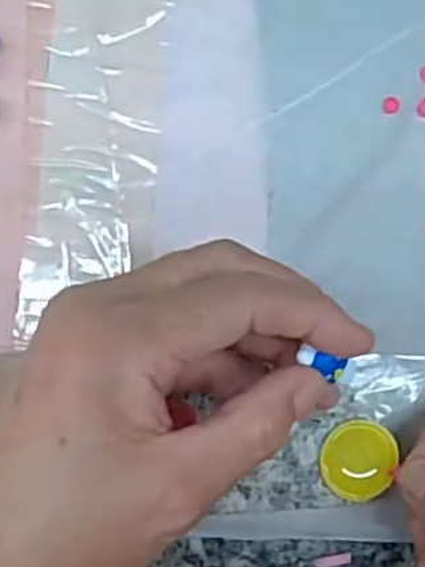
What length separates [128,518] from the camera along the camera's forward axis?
19.2 centimetres

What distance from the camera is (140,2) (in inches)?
11.49

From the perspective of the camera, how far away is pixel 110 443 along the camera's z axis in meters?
0.191

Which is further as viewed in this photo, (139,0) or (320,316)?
(139,0)

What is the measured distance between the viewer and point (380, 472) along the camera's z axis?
0.273m

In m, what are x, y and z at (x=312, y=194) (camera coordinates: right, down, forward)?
(0.039, -0.035, 0.296)

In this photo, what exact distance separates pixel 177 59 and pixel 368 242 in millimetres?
102

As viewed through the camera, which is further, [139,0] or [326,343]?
[139,0]

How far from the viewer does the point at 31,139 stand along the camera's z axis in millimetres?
285

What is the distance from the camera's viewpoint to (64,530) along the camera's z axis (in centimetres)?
18.8

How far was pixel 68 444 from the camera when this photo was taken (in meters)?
0.189

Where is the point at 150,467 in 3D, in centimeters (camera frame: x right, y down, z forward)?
(-1.6, 4.7, 19.3)

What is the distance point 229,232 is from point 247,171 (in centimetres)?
2.4

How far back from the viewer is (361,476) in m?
0.271

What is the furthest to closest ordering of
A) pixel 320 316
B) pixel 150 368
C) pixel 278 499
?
pixel 278 499, pixel 320 316, pixel 150 368

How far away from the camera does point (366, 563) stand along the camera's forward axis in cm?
29.9

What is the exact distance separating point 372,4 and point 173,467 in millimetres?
205

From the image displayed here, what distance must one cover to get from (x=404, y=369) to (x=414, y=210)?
0.063 metres

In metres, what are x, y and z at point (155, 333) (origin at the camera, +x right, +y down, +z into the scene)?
(-0.014, 0.013, 0.192)

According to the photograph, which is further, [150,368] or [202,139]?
[202,139]

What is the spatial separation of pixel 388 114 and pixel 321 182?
3.8 centimetres

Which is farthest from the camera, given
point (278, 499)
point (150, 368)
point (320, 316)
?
point (278, 499)

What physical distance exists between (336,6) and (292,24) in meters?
0.020
